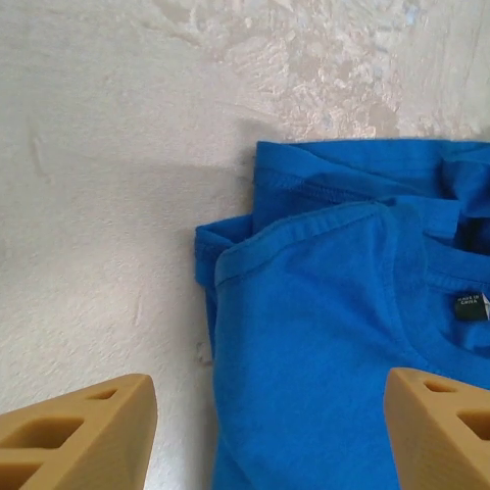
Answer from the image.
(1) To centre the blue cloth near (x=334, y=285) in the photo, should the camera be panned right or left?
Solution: right
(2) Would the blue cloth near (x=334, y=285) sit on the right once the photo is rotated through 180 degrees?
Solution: no
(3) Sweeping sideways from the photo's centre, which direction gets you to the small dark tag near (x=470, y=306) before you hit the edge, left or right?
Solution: right
